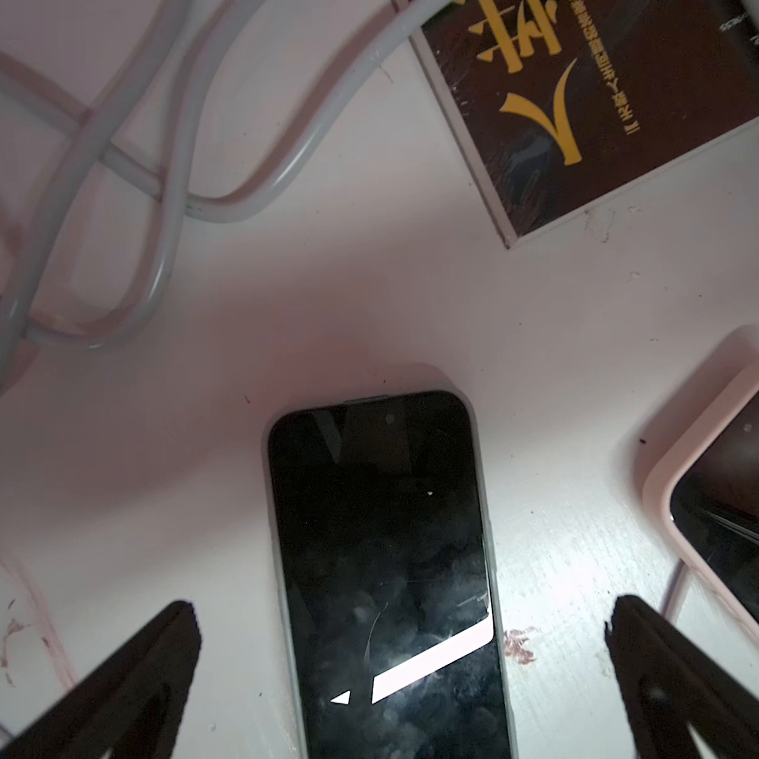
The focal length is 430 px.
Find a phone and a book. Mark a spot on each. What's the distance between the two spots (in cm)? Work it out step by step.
Phone: at (377, 499), depth ≈ 14.6 cm
Book: at (579, 90), depth ≈ 14.9 cm
Offset across the image ≈ 15.0 cm
Depth offset = 14.9 - 14.6 = 0.3 cm
Distance = √(offset across the image² + depth offset²) = √(15.0² + 0.3²) = 15.0 cm
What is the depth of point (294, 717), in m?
0.150
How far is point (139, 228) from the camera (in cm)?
14.9
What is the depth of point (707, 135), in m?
0.153
